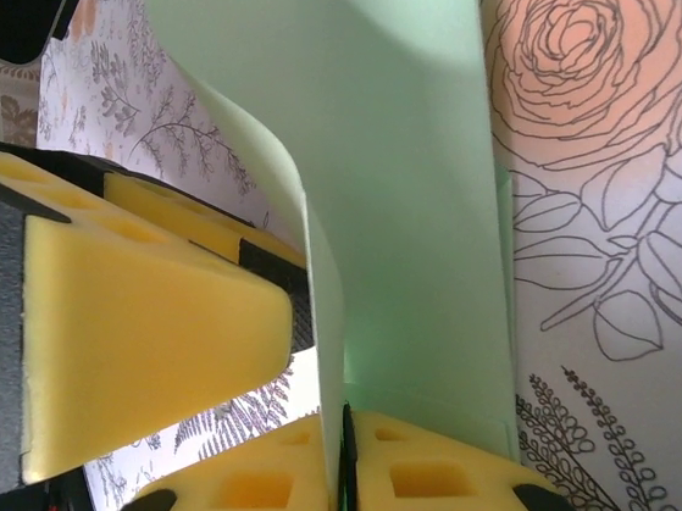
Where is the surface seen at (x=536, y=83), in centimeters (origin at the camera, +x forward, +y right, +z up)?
(7.4, 3.0, 2.7)

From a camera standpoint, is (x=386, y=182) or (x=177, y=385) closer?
(x=177, y=385)

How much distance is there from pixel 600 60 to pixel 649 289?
0.106ft

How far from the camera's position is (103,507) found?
28.3 cm

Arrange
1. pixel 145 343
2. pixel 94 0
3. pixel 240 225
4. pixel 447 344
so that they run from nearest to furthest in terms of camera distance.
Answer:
pixel 145 343, pixel 447 344, pixel 240 225, pixel 94 0

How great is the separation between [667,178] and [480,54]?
0.036m

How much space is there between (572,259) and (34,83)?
585 mm

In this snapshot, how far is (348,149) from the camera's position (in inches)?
4.14

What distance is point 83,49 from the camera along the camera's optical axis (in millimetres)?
309

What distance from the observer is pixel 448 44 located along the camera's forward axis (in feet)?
0.277

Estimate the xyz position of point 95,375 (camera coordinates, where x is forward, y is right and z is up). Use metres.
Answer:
(0.061, -0.032, -0.016)

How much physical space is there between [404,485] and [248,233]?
69 mm

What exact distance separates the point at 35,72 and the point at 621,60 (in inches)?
22.90

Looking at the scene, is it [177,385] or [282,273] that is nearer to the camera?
[177,385]

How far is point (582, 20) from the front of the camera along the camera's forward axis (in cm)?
6.8

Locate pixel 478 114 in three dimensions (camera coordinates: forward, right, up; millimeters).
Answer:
(80, 23, 24)

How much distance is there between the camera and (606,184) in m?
0.066

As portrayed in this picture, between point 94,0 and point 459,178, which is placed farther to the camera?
point 94,0

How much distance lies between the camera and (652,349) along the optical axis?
6.2 centimetres

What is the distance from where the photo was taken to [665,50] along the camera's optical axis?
6.0 cm

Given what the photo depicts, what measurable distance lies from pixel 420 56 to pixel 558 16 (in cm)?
2.6

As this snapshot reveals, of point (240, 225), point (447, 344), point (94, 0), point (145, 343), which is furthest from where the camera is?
point (94, 0)

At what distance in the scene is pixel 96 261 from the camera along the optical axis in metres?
0.060
